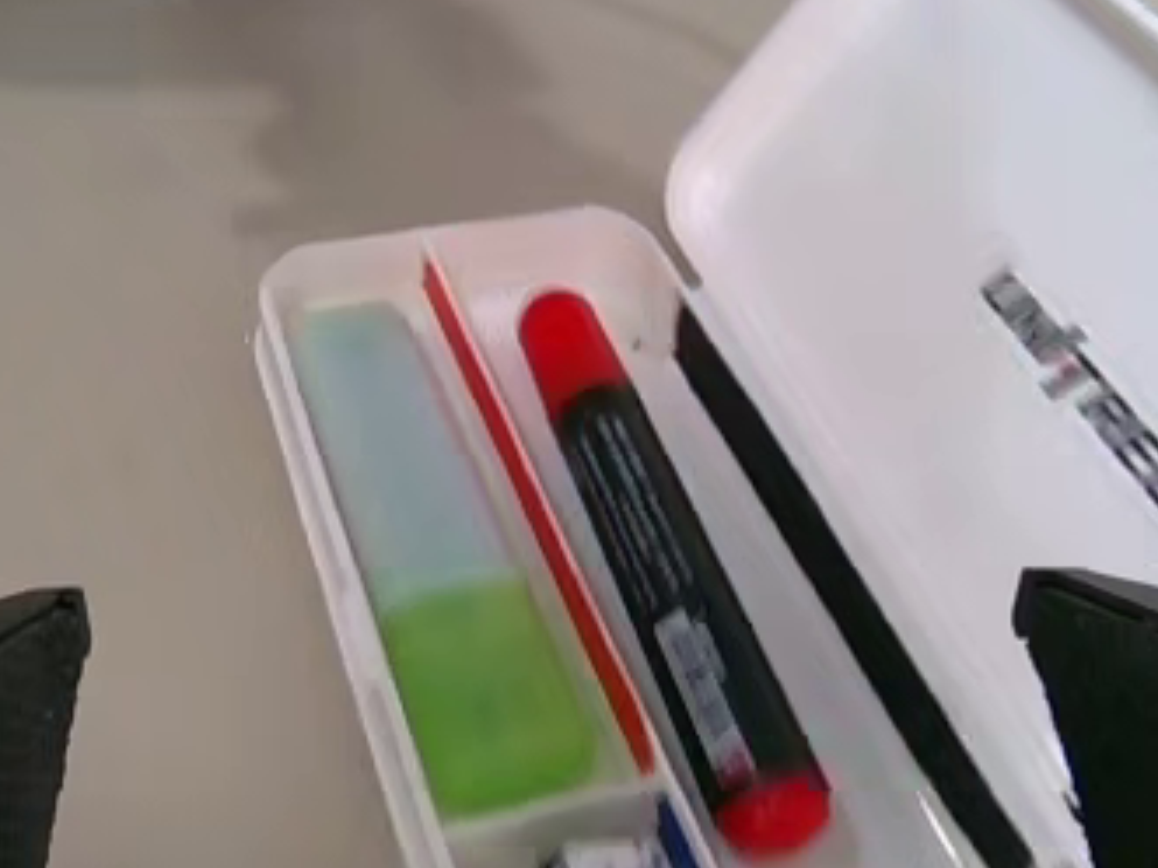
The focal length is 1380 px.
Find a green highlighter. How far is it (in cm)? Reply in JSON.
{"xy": [498, 722], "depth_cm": 21.7}
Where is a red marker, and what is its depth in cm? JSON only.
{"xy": [764, 789], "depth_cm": 21.0}
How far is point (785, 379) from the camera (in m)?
0.267
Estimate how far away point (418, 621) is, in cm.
23.1
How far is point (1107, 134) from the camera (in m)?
0.221
